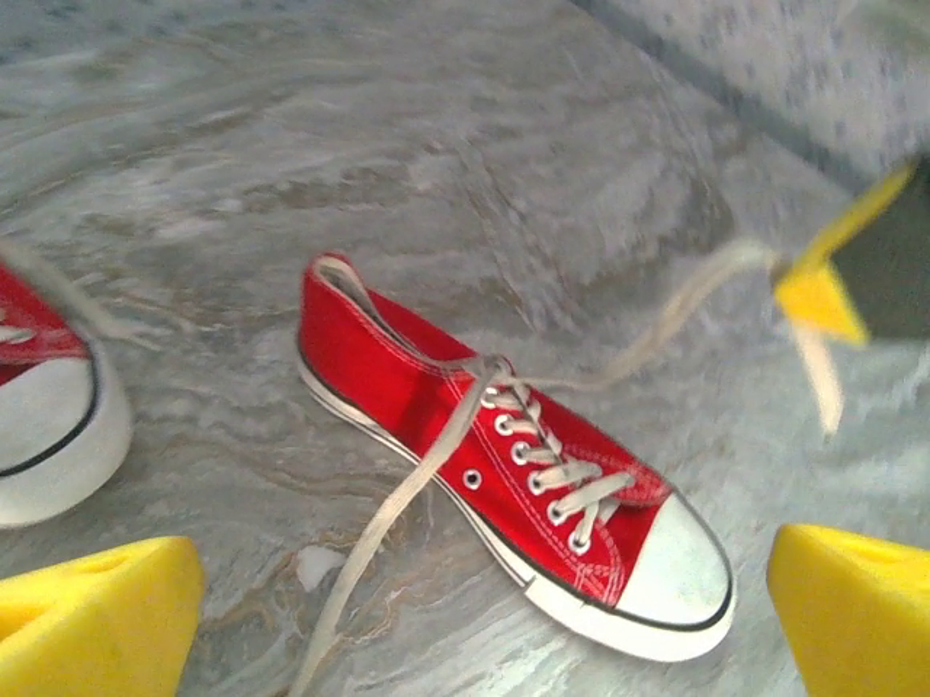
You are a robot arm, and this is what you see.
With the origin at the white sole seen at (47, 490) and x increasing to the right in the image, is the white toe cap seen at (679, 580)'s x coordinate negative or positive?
positive
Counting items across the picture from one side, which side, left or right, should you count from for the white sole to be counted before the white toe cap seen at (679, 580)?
left
